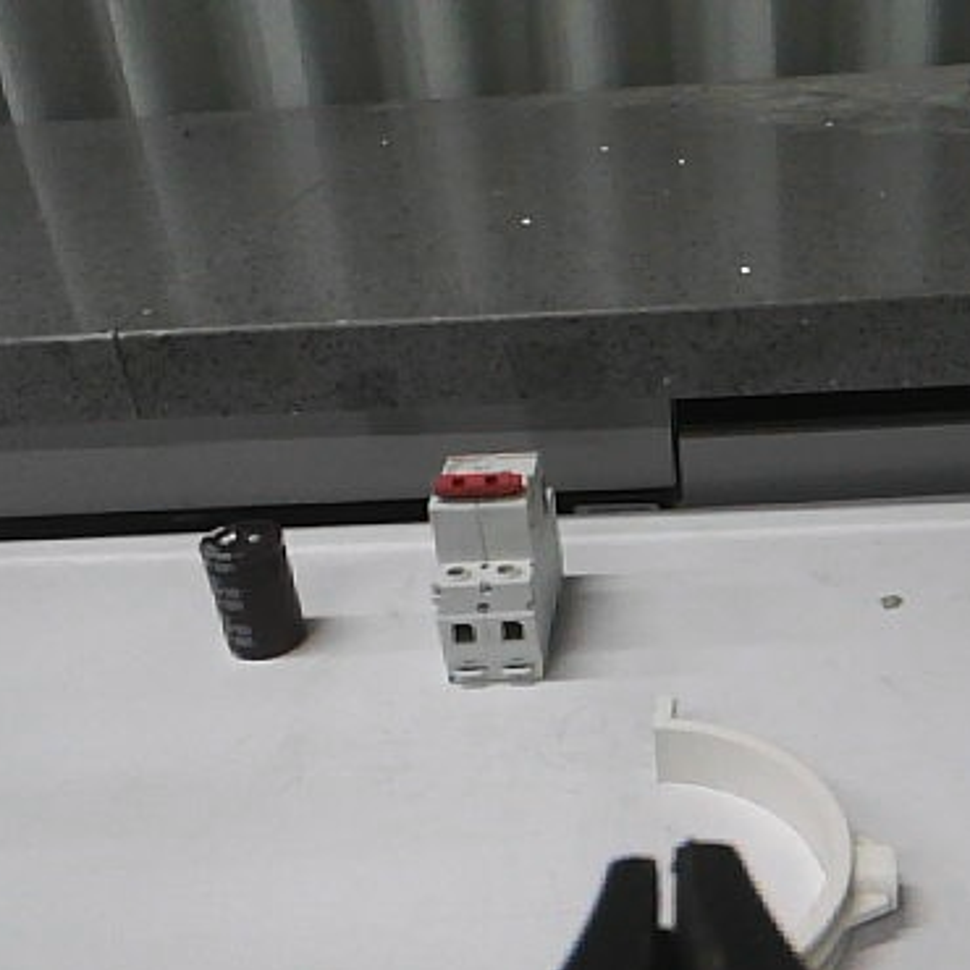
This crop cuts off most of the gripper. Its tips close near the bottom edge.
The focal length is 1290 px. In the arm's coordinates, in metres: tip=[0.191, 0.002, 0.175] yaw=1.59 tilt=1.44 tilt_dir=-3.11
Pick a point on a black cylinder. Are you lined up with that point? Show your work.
Black cylinder: pixel (247, 570)
Going straight down, the gripper lands: below the image
Error right in the image ≈ -0.166 m
Error up in the image ≈ 0.331 m
Image right, in the arm's axes = (cos(yaw), sin(yaw)) = (cos(1.59), sin(1.59)) = (-0.019, 1.000)
Image up, in the arm's axes = (-sin(yaw), cos(yaw)) = (-1.000, -0.019)
Move = error right × image right + error up × image up = -0.166 × (-0.019, 1.000) + 0.331 × (-1.000, -0.019) = (-0.328, -0.172) m
Target = tip + move = (0.191, 0.002) + (-0.328, -0.172) = (-0.137, -0.170) m
Distance to move = √((-0.328)² + (-0.172)²) = 0.370 m
Lined up (within 0.02 m)? 0.370 ≥ 0.02, so no
